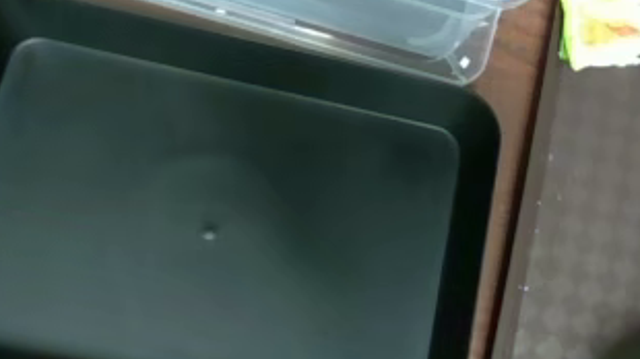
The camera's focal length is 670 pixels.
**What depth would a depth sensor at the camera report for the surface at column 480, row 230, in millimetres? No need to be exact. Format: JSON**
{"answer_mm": 347}

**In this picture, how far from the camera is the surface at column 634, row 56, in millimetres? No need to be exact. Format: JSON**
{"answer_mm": 381}

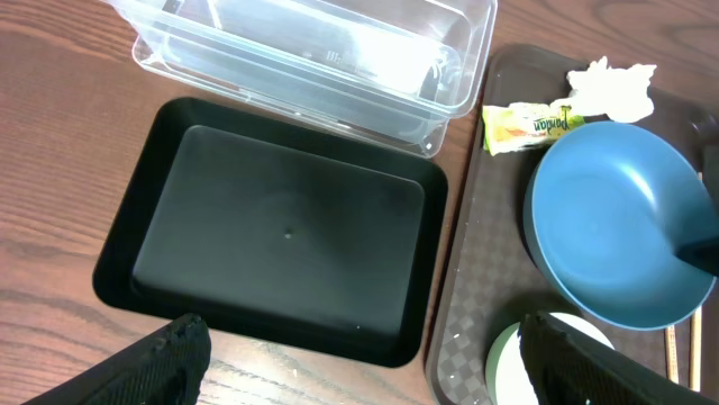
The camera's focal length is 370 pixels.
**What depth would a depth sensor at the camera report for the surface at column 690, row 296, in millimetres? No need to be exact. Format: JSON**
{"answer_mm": 339}

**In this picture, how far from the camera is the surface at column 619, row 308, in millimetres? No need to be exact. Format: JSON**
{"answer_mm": 344}

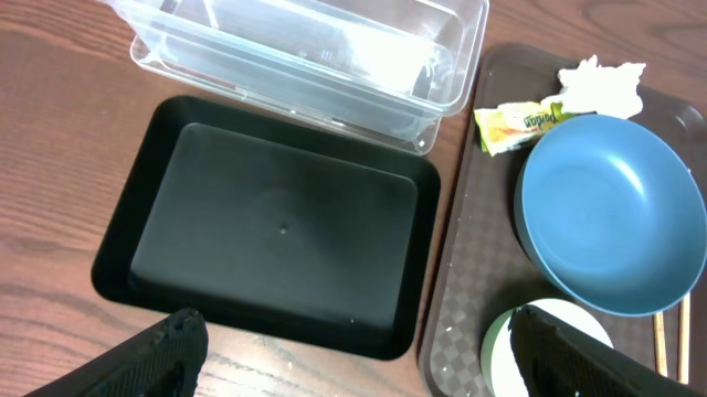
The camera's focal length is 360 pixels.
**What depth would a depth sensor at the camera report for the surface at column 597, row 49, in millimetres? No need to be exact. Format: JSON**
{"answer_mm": 453}

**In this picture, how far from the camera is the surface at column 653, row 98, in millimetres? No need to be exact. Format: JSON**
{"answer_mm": 437}

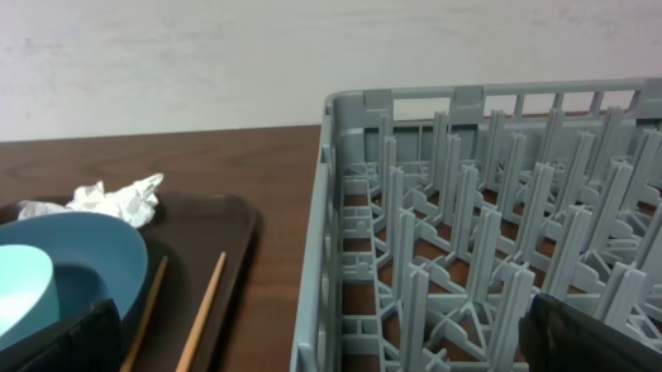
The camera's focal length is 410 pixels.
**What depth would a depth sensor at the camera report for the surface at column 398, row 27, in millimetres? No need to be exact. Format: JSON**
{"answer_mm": 540}

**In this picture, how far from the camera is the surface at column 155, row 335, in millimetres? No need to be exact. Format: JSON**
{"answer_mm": 295}

